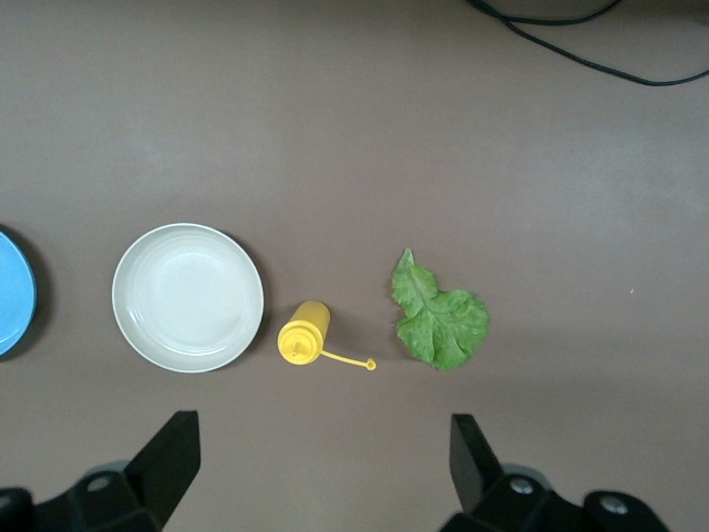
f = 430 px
Question: Going to the leaf near (441,329) and then back again, does the gripper move rightward first, in the camera's view?
Answer: Yes.

Question: Using pixel coordinates with the origin at the top-left corner, does the leaf near (441,329) have a smaller x value than the yellow squeeze bottle near (301,337)?
Answer: No.

